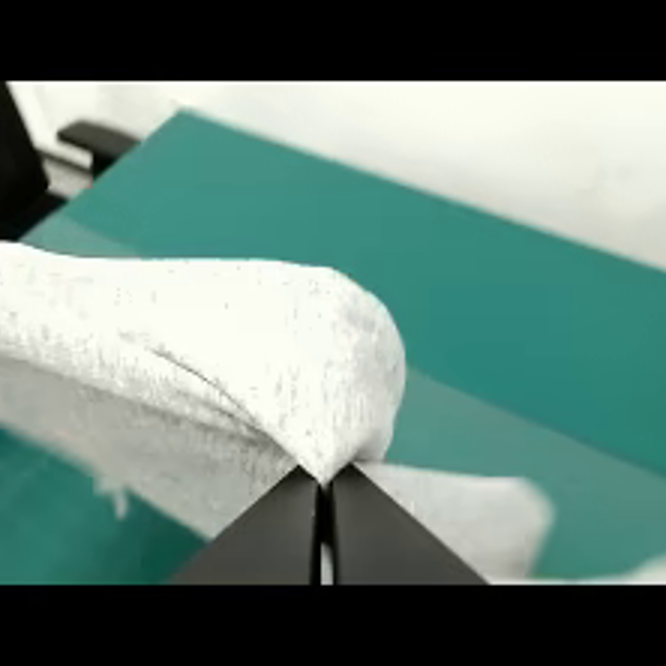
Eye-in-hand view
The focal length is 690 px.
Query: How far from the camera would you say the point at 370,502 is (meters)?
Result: The point at 370,502 is at a depth of 0.133 meters.
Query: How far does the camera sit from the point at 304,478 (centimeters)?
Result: From the viewpoint of this photo, the point at 304,478 is 14.8 centimeters away.
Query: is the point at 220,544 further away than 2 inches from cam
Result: yes
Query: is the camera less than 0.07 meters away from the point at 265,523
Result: no
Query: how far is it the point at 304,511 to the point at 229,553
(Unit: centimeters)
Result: The segment joining the point at 304,511 and the point at 229,553 has a length of 2.3 centimeters.
